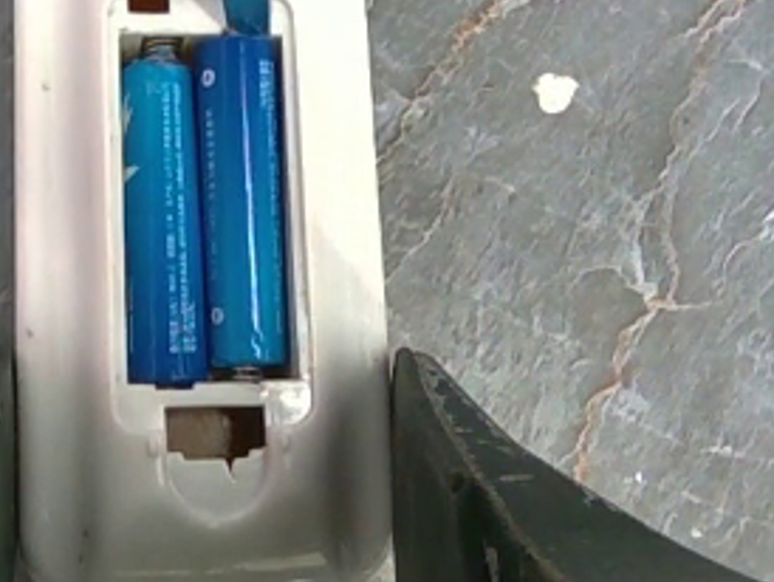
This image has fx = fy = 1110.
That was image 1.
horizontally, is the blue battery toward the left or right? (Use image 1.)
left

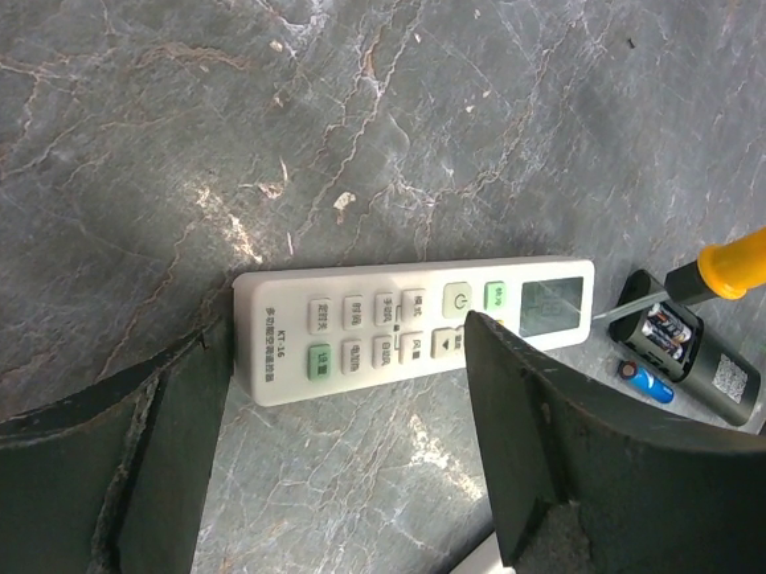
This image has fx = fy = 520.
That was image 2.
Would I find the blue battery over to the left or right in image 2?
right

